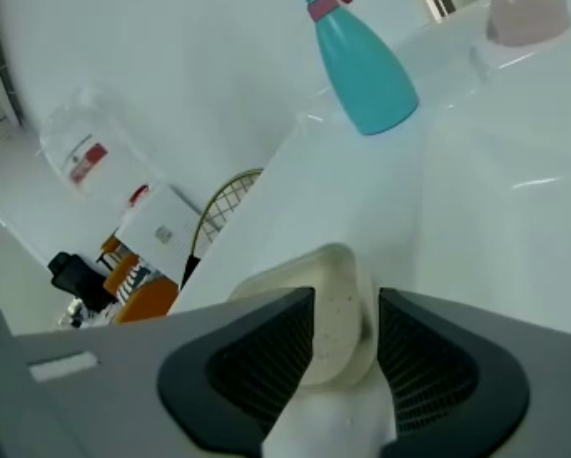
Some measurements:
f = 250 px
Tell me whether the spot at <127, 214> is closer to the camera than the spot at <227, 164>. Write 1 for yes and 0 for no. 0
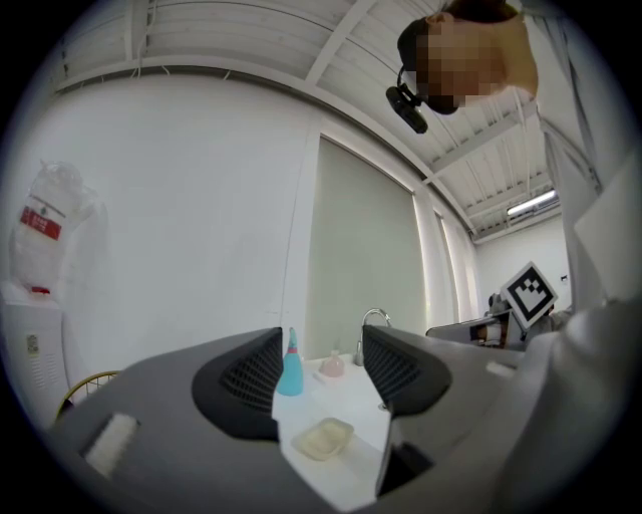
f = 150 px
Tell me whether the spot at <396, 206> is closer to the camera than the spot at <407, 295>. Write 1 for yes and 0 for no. 0
